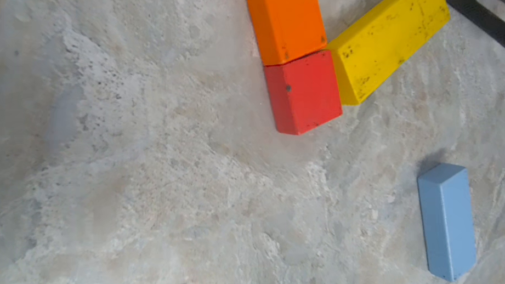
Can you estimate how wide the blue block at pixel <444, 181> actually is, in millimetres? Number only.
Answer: 31
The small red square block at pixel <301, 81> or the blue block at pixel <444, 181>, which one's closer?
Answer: small red square block
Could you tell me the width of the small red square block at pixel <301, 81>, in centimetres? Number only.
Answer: 3
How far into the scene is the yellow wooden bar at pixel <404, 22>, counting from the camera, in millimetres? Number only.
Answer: 195
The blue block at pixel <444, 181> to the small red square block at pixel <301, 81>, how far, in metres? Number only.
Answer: 0.12
